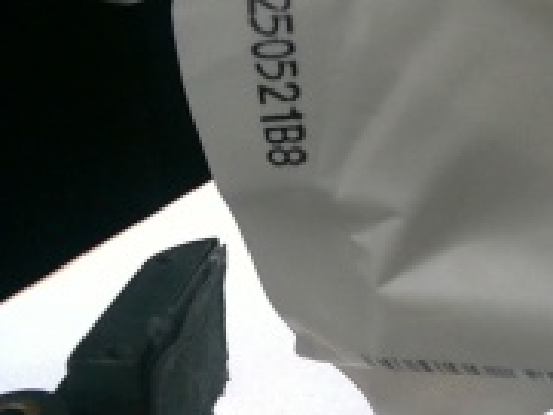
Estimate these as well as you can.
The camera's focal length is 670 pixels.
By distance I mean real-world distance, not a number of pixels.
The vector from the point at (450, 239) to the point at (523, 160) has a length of 1.4 centimetres.
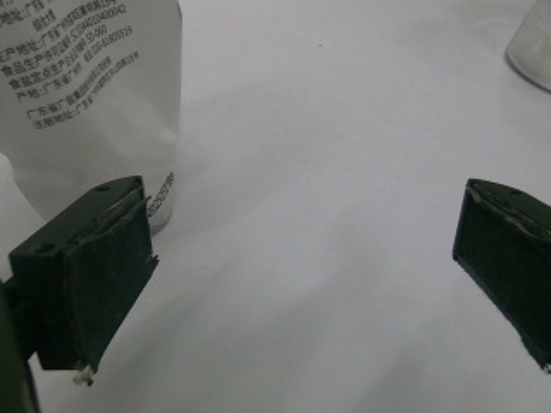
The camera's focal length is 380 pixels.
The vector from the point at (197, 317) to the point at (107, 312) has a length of 4.6 centimetres.
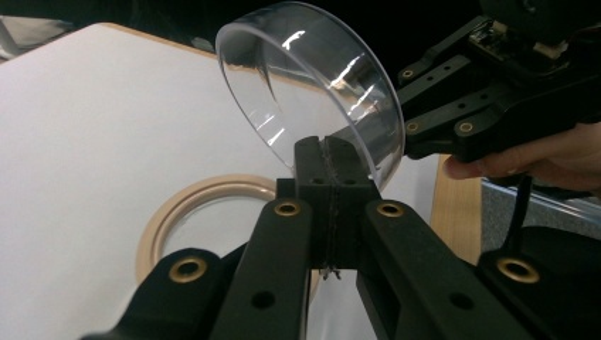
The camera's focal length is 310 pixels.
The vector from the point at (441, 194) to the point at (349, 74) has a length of 24.1 centimetres.
